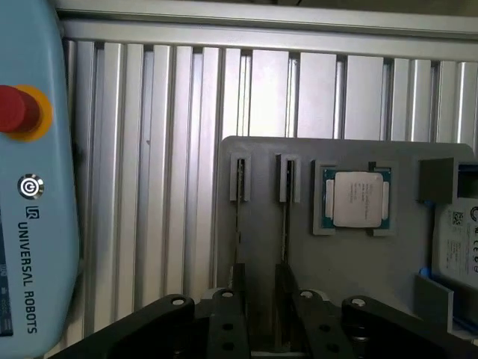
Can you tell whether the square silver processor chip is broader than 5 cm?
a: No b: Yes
a
